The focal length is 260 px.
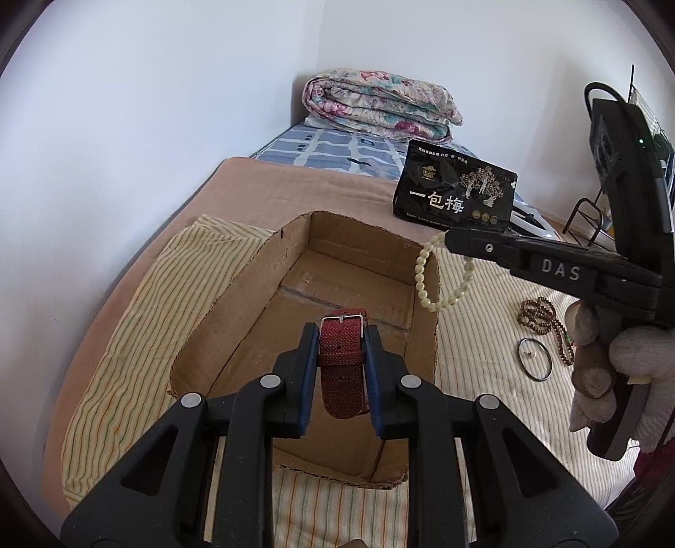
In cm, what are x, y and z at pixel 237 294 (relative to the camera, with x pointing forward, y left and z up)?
(21.8, 9.0, -2.6)

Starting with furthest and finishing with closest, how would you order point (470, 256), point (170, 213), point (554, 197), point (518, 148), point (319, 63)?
point (554, 197) > point (518, 148) > point (319, 63) > point (170, 213) > point (470, 256)

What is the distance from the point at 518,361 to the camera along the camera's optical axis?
0.257 metres

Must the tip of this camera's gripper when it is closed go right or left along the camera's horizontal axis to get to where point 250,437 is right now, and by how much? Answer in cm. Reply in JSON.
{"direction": "left", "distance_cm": 2.1}

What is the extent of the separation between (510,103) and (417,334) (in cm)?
188.9

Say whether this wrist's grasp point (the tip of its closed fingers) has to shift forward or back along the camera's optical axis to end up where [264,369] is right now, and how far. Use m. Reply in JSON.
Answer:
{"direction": "forward", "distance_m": 0.085}

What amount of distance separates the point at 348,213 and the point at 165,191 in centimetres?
33.2

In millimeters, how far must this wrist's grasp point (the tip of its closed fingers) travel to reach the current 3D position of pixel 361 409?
42

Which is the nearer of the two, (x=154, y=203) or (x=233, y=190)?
(x=154, y=203)

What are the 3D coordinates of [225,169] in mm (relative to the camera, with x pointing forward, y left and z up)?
(516, 254, 217)

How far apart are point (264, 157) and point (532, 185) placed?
6.581 ft

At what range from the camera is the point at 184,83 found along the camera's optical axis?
0.991 ft

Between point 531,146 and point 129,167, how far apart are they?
2.198 meters

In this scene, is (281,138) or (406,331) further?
(281,138)

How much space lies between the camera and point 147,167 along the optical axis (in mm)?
295

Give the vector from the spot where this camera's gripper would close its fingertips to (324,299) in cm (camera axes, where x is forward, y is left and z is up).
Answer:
(15.7, 1.5, -0.3)

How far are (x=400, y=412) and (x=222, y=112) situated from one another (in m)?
0.628

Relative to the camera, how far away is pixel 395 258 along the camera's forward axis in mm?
319

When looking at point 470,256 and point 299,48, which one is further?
point 299,48

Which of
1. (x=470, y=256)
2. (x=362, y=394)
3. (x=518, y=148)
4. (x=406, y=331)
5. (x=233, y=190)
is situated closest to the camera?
(x=362, y=394)

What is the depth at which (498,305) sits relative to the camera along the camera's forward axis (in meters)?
0.331

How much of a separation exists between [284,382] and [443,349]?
0.789 feet

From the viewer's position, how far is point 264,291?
264 millimetres

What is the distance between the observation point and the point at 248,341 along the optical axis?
236mm

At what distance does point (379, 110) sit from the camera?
1026 millimetres

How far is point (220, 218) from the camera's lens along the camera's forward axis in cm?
38.9

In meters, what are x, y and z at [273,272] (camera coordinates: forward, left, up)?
(0.277, 0.071, -0.007)
